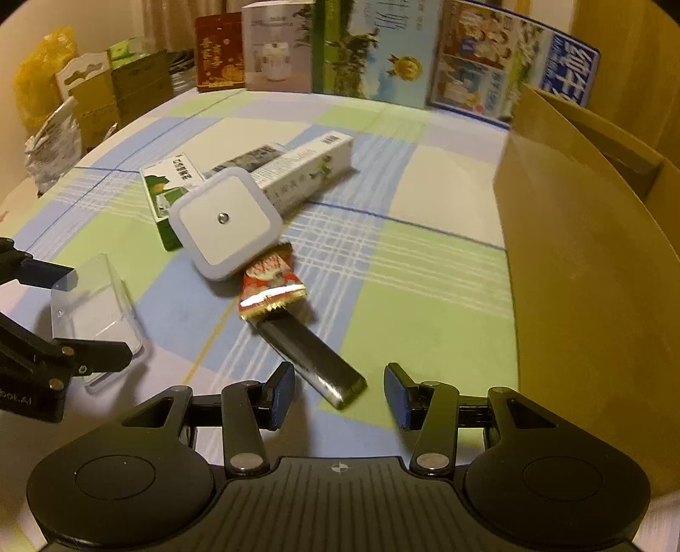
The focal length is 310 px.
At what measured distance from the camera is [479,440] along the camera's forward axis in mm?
146

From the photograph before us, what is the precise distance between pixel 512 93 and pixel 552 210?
0.418 metres

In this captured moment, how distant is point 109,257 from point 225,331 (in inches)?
5.85

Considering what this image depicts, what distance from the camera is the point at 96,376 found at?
15.6 centimetres

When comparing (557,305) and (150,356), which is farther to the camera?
(150,356)

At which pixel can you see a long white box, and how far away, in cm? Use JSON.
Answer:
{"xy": [304, 174], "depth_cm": 25.9}

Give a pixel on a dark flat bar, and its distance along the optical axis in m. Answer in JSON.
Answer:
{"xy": [313, 353], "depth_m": 0.172}

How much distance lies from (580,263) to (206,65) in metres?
0.678

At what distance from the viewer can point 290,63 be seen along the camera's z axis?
453mm

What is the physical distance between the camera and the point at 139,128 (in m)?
0.414

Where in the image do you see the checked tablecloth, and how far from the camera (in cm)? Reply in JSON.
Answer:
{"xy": [425, 272], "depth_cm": 23.0}

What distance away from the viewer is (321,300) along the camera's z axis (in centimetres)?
20.9

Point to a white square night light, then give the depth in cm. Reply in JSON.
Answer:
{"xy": [225, 221], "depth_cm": 19.6}

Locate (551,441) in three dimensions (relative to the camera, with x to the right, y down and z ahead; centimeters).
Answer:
(4.9, 3.4, 5.6)

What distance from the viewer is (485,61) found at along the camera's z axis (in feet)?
1.271

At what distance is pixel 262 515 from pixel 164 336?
0.564ft

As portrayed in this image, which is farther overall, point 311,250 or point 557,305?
point 311,250

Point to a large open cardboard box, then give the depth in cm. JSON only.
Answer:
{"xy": [595, 255], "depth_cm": 11.0}

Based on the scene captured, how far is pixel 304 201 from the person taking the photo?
0.917 ft

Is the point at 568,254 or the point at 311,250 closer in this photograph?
the point at 568,254

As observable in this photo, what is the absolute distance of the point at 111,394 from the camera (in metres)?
0.152

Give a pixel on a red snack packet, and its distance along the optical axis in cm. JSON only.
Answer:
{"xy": [270, 283], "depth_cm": 18.6}

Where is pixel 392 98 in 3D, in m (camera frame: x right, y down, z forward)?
(0.092, -0.337, 0.468)
